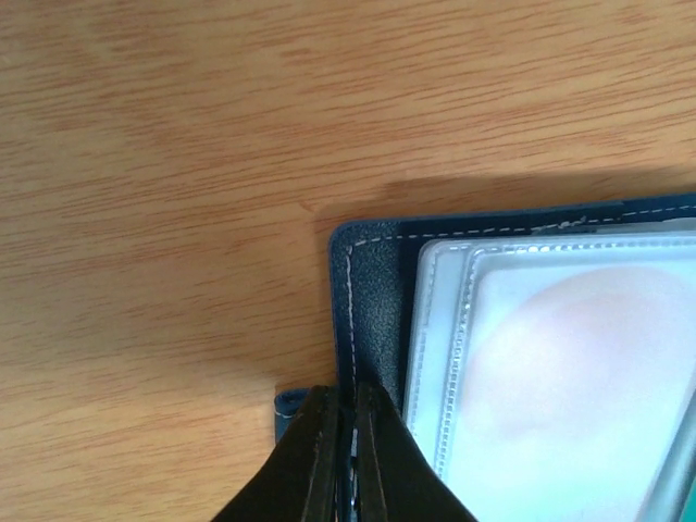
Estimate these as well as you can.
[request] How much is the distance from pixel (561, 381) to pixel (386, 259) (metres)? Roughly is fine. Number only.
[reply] 0.05
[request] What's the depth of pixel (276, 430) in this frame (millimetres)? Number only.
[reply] 101
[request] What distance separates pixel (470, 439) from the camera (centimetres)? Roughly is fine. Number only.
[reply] 10
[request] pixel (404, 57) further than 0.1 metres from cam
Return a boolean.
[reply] False
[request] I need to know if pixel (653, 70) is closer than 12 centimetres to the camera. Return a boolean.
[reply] True
